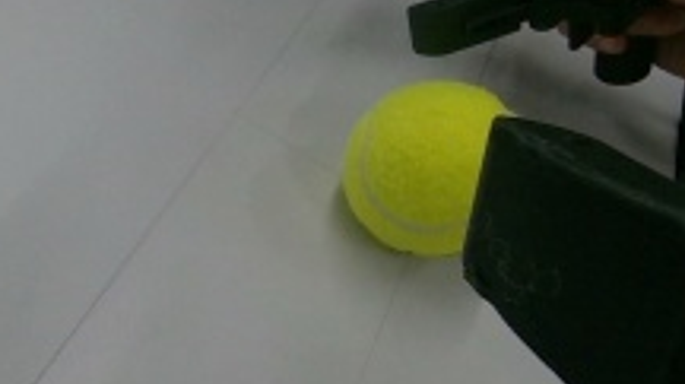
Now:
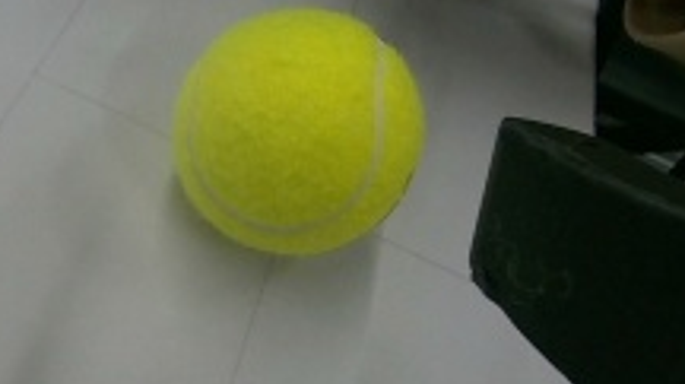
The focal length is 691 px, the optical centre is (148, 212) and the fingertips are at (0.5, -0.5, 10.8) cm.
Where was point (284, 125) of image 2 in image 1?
[436, 153]
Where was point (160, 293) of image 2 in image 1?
[324, 274]
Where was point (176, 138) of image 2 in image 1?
[344, 164]
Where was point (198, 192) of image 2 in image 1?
[362, 200]
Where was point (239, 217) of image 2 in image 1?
[394, 218]
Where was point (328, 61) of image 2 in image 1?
[469, 114]
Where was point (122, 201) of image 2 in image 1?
[297, 209]
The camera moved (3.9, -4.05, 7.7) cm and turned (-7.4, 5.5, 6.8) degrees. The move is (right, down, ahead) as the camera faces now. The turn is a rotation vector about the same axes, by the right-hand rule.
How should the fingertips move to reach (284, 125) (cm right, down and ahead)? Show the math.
In image 1: (436, 153)
Lens distortion: small
Corrected for the turn = (436, 153) rotated by (7.4, -5.5, -6.8) degrees = (352, 36)
Parallax in y = 36 - 125 = -89 px
Pixels from centre = 36 - 212 = -176 px
Depth = (focal length × move down - pixels from centre × move ahead) / parallax = (691 × (-4.05) - (-176) × 7.7) / (-89) = (-2798.55 - (-1355.2)) / (-89) = -1443.35 / (-89) = 16.2 cm
Right of the camera = (x - centre x) × depth / focal length = (284 - 148) × 16.2 / 691 = 3.2 cm
Down from the camera = (y - centre y) × depth / focal length = (125 - 212) × 16.2 / 691 = -2.0 cm
From the fingertips = (right, down, depth) - fingertips = (3.2, -2.0, 16.2) - (0.5, -0.5, 10.8) = (2.7, -1.5, 5.4) cm
Between the fingers? no
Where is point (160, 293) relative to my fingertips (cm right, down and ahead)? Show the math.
In image 1: (324, 274)
Lens distortion: small
Corrected for the turn = (324, 274) rotated by (7.4, -5.5, -6.8) degrees = (255, 167)
Parallax in y = 167 - 293 = -126 px
Pixels from centre = 167 - 212 = -45 px
Depth = (focal length × move down - pixels from centre × move ahead) / parallax = (691 × (-4.05) - (-45) × 7.7) / (-126) = (-2798.55 - (-346.5)) / (-126) = -2452.05 / (-126) = 19.5 cm
Right of the camera = (x - centre x) × depth / focal length = (160 - 148) × 19.5 / 691 = 0.3 cm
Down from the camera = (y - centre y) × depth / focal length = (293 - 212) × 19.5 / 691 = 2.3 cm
From the fingertips = (right, down, depth) - fingertips = (0.3, 2.3, 19.5) - (0.5, -0.5, 10.8) = (-0.2, 2.8, 8.7) cm
Between the fingers? no
